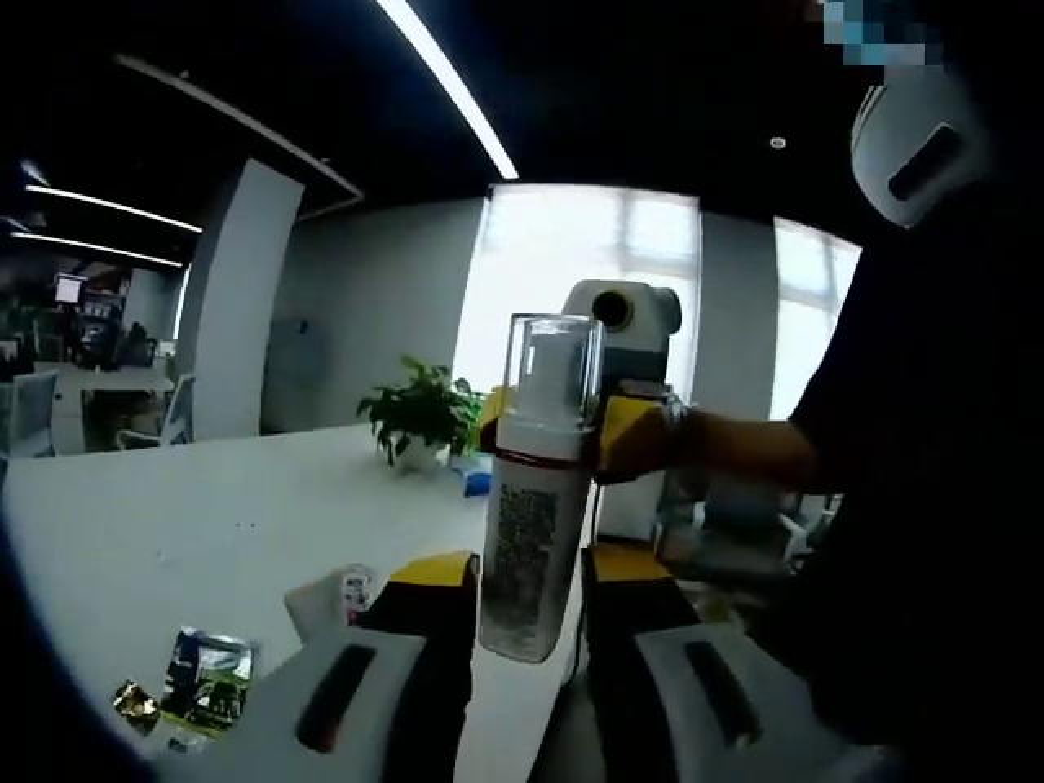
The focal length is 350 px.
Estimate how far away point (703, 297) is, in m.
2.206
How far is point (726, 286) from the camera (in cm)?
216.0
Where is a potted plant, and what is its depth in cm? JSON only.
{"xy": [421, 416], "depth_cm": 100.8}
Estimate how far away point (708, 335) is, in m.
2.203
